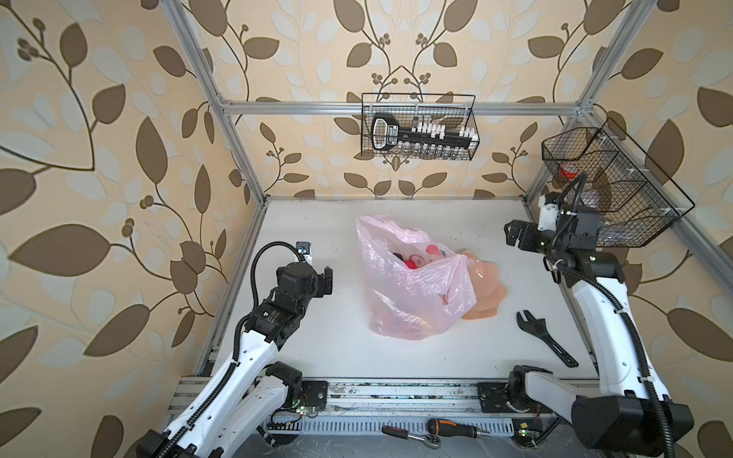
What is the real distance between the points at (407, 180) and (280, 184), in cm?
54.5
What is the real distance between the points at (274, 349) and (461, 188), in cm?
98.1
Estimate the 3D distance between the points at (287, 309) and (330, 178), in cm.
71.4
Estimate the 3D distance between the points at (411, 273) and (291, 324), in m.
0.318
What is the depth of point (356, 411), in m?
0.740
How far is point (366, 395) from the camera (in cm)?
77.0
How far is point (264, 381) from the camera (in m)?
0.632
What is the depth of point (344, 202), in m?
1.220
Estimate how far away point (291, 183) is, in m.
1.211
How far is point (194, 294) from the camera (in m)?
0.844
